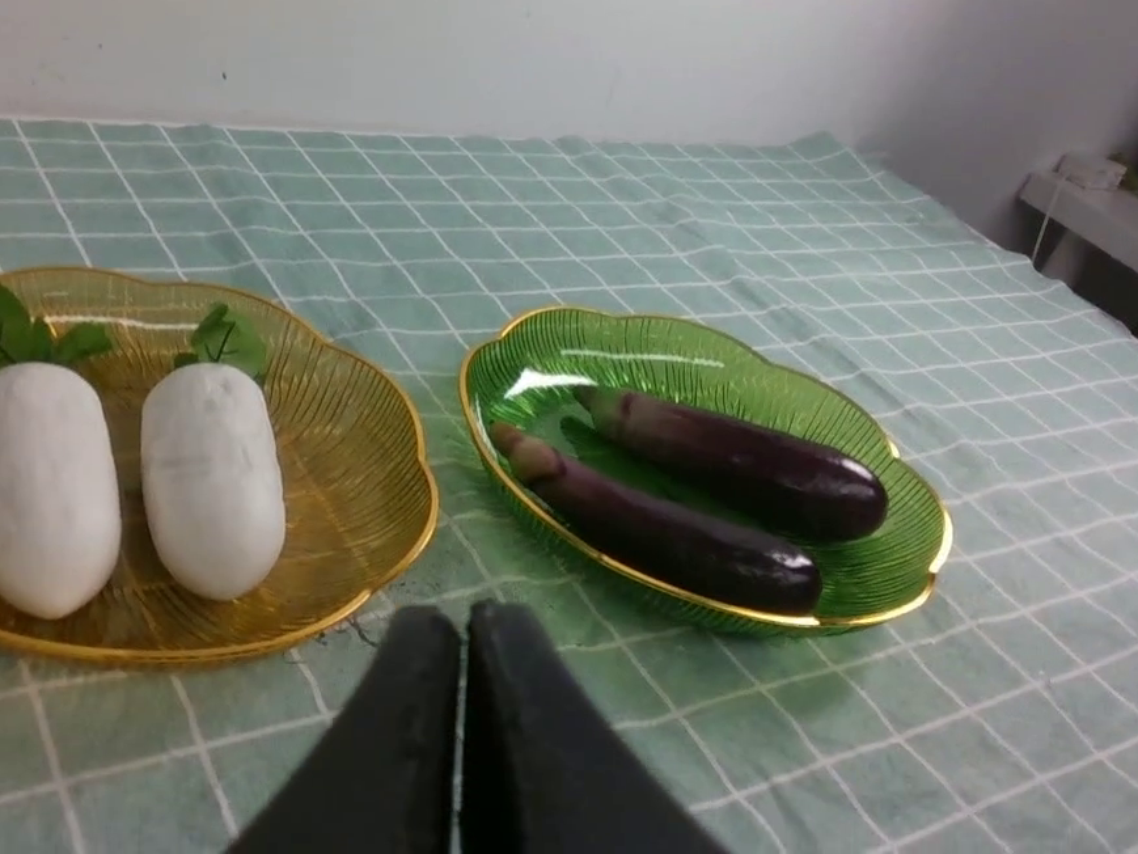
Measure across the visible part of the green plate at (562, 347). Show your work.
Actual size ≈ 25.3 cm
Edges: (468, 357), (931, 589)
Apparent size = √((931 − 468)² + (589 − 357)²) = 518 px
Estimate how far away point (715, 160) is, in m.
1.155
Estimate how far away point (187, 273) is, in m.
0.703
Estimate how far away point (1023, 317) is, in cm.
103.5
